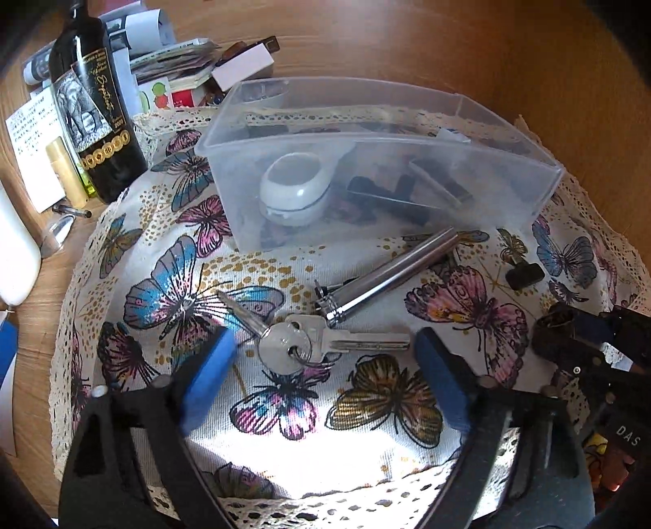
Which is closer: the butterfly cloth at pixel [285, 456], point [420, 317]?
Pretty sure it's the butterfly cloth at pixel [285, 456].
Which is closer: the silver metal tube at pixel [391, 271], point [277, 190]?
Pretty sure it's point [277, 190].
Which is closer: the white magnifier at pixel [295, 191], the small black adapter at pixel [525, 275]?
Pretty sure it's the white magnifier.
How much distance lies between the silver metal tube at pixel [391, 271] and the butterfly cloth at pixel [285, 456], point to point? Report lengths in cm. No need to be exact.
Close to 11cm.
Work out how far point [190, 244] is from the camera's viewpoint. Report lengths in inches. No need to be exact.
Depth: 6in.
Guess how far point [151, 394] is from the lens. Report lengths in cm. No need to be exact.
I'd estimate 6cm.
